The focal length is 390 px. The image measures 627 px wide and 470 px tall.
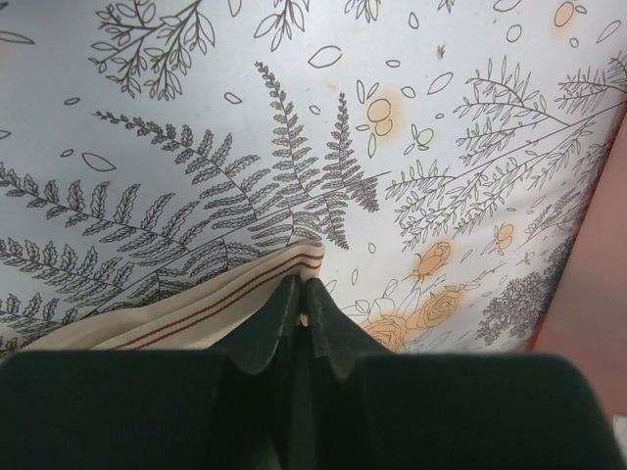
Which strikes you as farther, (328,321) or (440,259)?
(440,259)

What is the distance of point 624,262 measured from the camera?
0.639ft

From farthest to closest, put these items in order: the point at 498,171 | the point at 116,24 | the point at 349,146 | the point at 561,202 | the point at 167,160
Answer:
the point at 561,202 → the point at 498,171 → the point at 349,146 → the point at 167,160 → the point at 116,24

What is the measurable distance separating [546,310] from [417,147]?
0.19m

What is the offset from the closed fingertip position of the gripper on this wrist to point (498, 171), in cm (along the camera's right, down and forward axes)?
(8.5, -4.7, 1.8)

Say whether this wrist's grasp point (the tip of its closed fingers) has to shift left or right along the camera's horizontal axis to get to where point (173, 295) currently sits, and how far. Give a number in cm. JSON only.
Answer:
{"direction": "left", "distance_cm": 4.5}

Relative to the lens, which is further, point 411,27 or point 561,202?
point 561,202

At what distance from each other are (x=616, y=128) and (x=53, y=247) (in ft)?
0.80

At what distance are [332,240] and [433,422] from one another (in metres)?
0.12

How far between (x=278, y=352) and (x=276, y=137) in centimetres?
6.7

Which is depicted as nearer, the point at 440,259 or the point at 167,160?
the point at 167,160

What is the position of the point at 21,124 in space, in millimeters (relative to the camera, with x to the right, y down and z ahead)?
(-68, -27, 90)

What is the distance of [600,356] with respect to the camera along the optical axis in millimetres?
225

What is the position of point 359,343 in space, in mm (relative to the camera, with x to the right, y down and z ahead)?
(11, 23, 83)

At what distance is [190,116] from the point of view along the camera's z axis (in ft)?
0.34

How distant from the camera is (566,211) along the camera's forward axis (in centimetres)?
20.6

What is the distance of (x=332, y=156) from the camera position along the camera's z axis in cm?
13.0

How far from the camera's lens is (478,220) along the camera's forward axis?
0.590 feet

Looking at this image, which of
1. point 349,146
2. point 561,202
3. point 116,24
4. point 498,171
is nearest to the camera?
point 116,24

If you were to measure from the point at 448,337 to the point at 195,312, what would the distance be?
0.518ft

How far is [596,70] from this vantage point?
158 millimetres

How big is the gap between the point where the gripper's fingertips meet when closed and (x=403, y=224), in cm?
5.0

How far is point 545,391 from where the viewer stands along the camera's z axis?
0.03 m

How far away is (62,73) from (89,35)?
0.036 feet

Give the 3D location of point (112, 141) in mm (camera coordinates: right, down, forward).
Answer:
(-51, -26, 100)

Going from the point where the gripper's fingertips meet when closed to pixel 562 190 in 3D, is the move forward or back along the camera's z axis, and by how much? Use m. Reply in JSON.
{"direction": "forward", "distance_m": 0.045}

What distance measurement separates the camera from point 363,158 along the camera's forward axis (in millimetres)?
135
